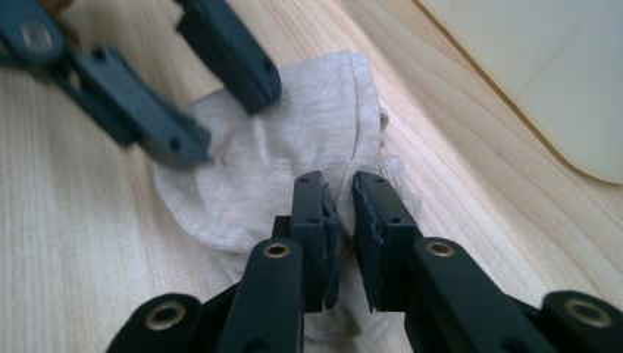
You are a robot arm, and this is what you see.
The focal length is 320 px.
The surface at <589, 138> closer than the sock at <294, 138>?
No

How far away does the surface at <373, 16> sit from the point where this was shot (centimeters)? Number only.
18.4

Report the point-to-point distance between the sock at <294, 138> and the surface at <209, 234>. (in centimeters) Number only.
4.0

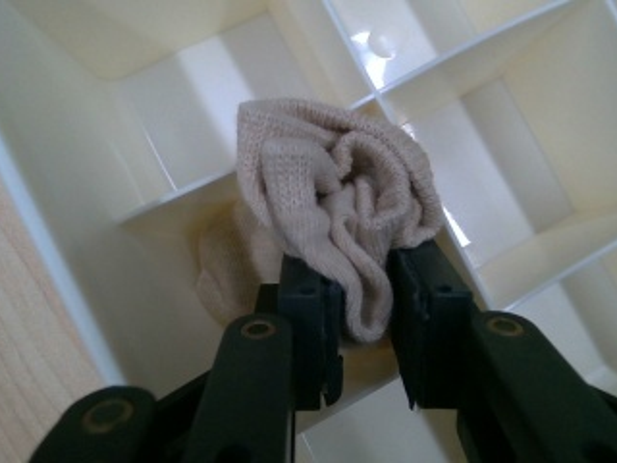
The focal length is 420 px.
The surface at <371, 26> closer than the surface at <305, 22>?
No

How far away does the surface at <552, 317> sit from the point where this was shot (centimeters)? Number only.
14.1

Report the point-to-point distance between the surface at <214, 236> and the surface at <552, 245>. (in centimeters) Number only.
9.7

